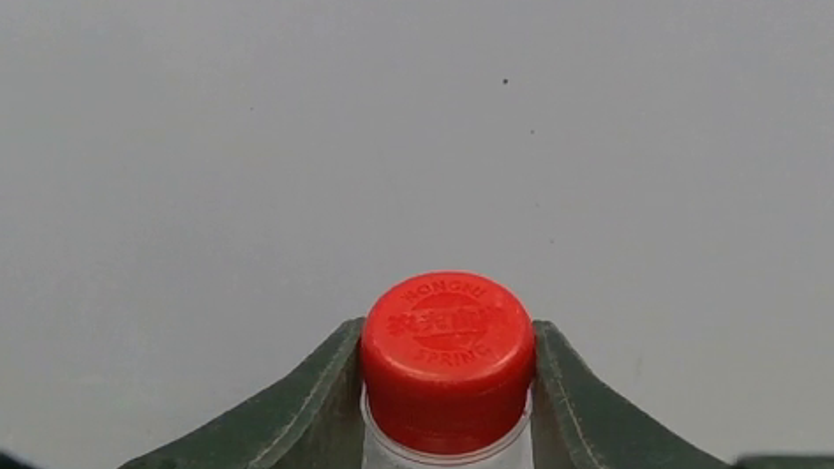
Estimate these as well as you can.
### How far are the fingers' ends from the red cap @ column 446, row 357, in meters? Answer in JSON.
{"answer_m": 0.019}

